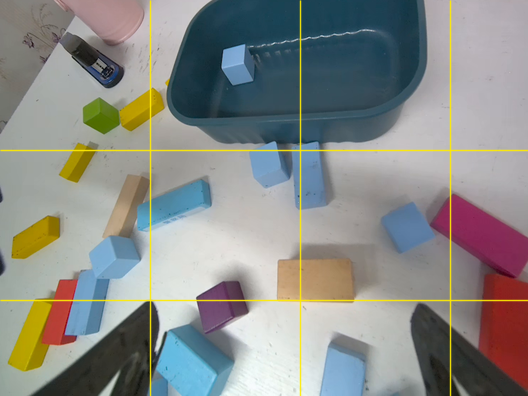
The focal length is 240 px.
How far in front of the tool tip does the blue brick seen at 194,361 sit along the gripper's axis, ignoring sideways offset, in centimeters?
5.1 cm
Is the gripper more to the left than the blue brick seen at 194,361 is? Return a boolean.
False
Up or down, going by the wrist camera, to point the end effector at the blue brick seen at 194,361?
Down
